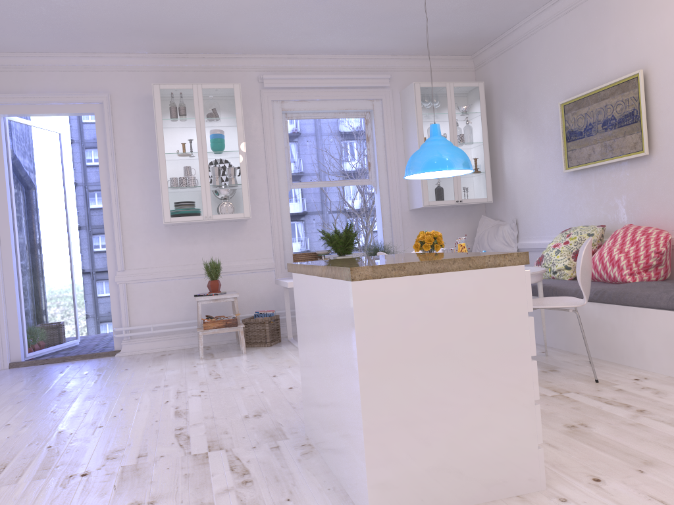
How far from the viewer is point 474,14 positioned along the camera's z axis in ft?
17.7

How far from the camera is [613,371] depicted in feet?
11.9

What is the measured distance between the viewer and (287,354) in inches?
198

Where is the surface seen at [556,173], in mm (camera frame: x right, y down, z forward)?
(2043, -738, 5434)

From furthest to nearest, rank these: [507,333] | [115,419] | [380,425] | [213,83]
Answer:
[213,83] > [115,419] > [507,333] > [380,425]

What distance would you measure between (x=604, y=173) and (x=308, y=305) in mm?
3374

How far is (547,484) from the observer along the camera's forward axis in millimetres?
2094

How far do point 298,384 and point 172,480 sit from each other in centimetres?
157

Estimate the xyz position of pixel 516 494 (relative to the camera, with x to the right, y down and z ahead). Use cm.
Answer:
(62, 84, 202)

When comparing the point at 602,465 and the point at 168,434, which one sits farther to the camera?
the point at 168,434

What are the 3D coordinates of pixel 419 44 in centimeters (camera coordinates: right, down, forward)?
(86, -217, 609)

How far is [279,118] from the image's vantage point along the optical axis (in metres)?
6.17

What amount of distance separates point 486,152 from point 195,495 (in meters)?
5.03

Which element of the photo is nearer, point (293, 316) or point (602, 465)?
point (602, 465)

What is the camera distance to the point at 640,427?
8.52ft

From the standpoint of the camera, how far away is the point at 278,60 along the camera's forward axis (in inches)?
240

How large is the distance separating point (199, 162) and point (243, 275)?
125 centimetres

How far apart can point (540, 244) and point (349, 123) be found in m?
2.42

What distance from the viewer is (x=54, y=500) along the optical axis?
2.30m

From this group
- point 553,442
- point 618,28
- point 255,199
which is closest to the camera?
point 553,442

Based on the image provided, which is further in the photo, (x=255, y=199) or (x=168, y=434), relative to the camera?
(x=255, y=199)

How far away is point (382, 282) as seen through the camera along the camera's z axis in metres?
1.90

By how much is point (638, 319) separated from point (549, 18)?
3.10 m
